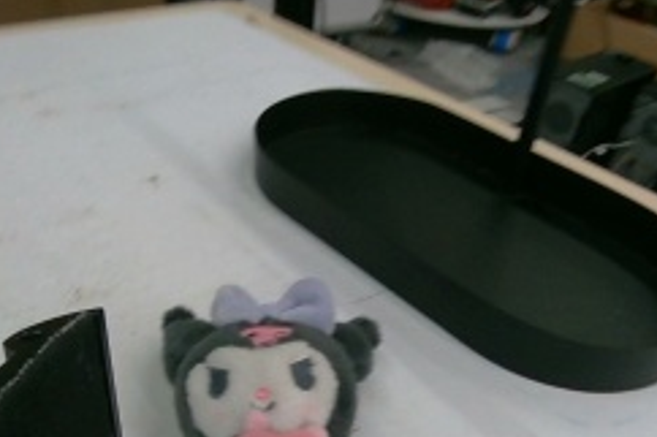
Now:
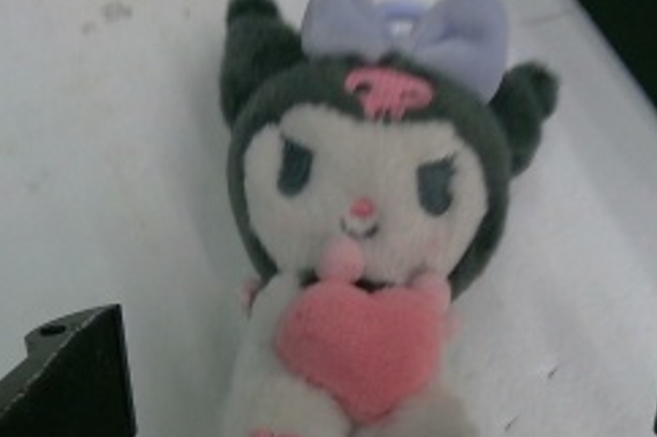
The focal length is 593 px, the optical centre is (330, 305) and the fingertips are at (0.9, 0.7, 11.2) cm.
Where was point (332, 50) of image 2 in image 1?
[231, 320]
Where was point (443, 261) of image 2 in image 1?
[319, 416]
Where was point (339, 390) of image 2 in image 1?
out of view
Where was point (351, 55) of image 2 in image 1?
[242, 321]
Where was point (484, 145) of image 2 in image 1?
[328, 350]
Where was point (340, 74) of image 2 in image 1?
[238, 330]
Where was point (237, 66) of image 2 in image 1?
[172, 347]
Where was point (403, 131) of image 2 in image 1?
[278, 348]
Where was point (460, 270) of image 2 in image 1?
[332, 422]
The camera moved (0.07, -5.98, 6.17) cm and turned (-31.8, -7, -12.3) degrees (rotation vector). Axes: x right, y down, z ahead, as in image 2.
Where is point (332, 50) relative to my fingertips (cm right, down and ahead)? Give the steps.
Match in image 1: (231, 320)
Lens distortion: small
Without the rotation = (231, 320) rotated by (31.8, 7, 12.3) degrees = (334, -56)
Disparity in y = -56 - 50 = -106 px
Pixels from centre = -56 - 305 = -361 px
Depth = (focal length × move down - pixels from centre × move ahead) / disparity = (593 × (-5.98) - (-361) × 6.17) / (-106) = (-3546.14 - (-2227.37)) / (-106) = -1318.77 / (-106) = 12.4 cm
Right of the camera = (x - centre x) × depth / focal length = (332 - 330) × 12.4 / 593 = 0.0 cm
Down from the camera = (y - centre y) × depth / focal length = (50 - 305) × 12.4 / 593 = -5.3 cm
Offset = (right, down, depth) - fingertips = (0.0, -5.3, 12.4) - (0.9, 0.7, 11.2) = (-0.9, -6.0, 1.2) cm
Is that point where the fingertips would close? no
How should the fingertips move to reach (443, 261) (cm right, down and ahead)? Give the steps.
Match in image 1: (319, 416)
Lens distortion: small
Without the rotation = (319, 416) rotated by (31.8, 7, 12.3) degrees = (407, 80)
Disparity in y = 80 - 261 = -181 px
Pixels from centre = 80 - 305 = -225 px
Depth = (focal length × move down - pixels from centre × move ahead) / disparity = (593 × (-5.98) - (-225) × 6.17) / (-181) = (-3546.14 - (-1388.25)) / (-181) = -2157.89 / (-181) = 11.9 cm
Right of the camera = (x - centre x) × depth / focal length = (443 - 330) × 11.9 / 593 = 2.3 cm
Down from the camera = (y - centre y) × depth / focal length = (261 - 305) × 11.9 / 593 = -0.9 cm
Offset = (right, down, depth) - fingertips = (2.3, -0.9, 11.9) - (0.9, 0.7, 11.2) = (1.4, -1.6, 0.7) cm
Is that point where the fingertips would close? maybe
